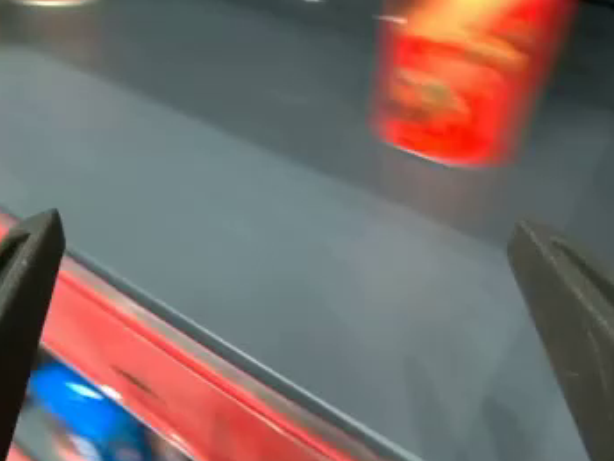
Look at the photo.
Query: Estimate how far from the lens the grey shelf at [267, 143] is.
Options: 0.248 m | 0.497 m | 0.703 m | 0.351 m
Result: 0.351 m
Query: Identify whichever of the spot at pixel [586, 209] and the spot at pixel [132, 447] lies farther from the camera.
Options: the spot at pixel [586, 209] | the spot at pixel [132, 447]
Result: the spot at pixel [132, 447]
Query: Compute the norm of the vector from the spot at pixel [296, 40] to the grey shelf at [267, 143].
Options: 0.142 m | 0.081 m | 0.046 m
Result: 0.142 m
